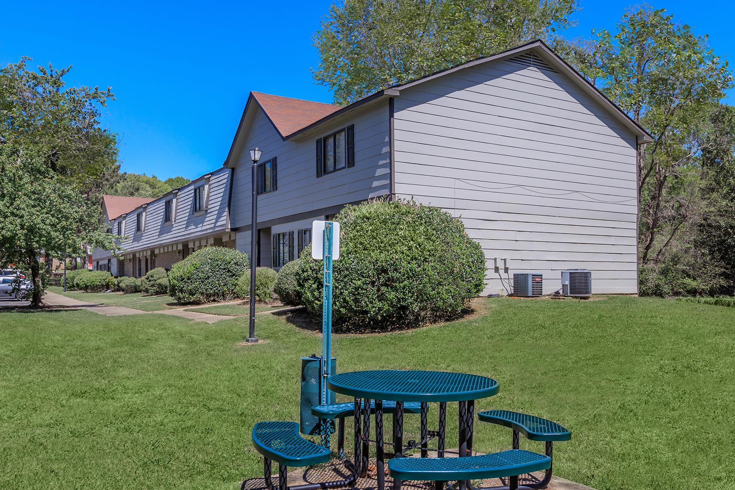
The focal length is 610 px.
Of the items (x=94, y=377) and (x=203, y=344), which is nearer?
(x=94, y=377)

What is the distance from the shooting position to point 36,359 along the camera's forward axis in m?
9.98

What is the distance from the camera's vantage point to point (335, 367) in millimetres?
5651

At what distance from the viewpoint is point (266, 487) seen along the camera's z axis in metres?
4.65

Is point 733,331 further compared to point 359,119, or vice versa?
point 359,119

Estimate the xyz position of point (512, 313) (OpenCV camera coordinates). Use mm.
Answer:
(3150, 1487, 13122)

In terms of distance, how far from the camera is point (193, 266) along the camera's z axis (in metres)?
21.3

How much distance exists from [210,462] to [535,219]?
14.4 metres

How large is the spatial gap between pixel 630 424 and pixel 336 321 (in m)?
7.73

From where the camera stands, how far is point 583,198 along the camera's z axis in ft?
62.5

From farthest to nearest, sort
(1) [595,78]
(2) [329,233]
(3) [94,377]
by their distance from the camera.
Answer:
(1) [595,78]
(3) [94,377]
(2) [329,233]

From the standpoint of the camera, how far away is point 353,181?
17.6 metres

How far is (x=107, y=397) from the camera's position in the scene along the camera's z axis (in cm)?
764

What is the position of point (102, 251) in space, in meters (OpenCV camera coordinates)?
(-22.04, 0.55, 52.39)

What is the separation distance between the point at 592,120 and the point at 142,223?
97.6 feet

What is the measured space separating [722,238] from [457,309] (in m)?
16.5

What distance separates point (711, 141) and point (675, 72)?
233 inches

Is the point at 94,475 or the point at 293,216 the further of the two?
the point at 293,216

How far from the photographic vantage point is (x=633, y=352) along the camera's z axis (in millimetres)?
8957

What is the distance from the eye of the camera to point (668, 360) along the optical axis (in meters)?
8.34

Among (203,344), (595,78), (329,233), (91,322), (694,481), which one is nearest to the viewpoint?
(694,481)

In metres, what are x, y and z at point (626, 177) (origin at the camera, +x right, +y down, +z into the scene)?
(8.59, -2.24, 19.94)

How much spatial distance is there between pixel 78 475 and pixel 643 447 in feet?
16.1
